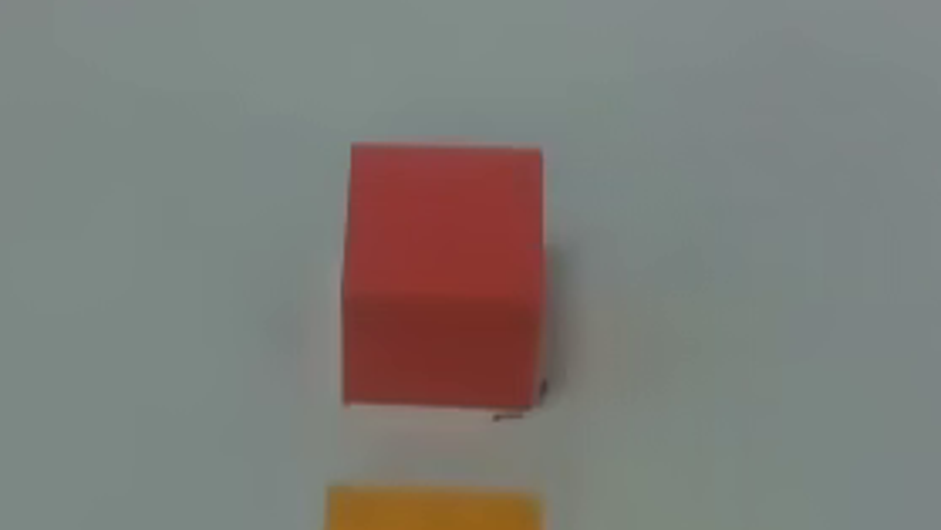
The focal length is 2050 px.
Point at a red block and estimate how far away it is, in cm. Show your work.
Position in the image: (443, 234)
Opposite edges: (436, 403), (452, 147)
Apparent size = sqrt((452 - 436)**2 + (403 - 147)**2) = 256 px
Real size ~ 5.4 cm
Depth = focal length * real size / apparent size = 2050 * 5.4 / 256 = 43.2 cm
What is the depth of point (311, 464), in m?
0.436
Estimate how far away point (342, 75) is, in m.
0.499
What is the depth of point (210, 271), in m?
0.465
